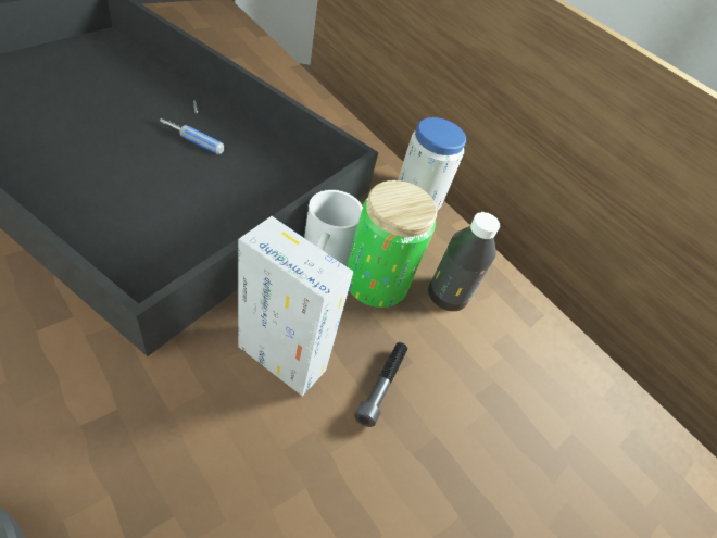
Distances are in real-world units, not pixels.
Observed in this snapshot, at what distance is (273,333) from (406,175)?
346mm

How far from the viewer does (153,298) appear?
0.48 m

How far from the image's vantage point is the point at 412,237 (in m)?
0.52

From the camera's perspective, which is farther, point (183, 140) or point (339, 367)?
point (183, 140)

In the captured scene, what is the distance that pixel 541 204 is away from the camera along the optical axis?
0.93 metres

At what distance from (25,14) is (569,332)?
3.157ft

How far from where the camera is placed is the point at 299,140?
780 millimetres

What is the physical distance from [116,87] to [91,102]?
0.06m

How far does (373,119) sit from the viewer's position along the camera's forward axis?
1.25m

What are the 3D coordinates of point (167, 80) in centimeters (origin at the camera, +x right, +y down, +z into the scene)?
(-32.3, -32.0, 84.3)

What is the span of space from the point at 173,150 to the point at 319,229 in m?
0.30

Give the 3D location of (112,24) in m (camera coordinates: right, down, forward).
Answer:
(-0.449, -0.448, 0.914)

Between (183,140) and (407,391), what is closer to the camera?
(407,391)

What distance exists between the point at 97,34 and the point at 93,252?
20.68 inches

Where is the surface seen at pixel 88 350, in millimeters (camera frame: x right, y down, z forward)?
(-277, 84, 515)

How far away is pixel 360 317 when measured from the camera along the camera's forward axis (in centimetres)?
60.3

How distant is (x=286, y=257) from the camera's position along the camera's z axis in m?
0.41

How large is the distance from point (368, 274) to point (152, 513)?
0.31 meters

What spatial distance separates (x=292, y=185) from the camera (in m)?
0.73

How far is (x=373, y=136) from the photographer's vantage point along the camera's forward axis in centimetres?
86.1
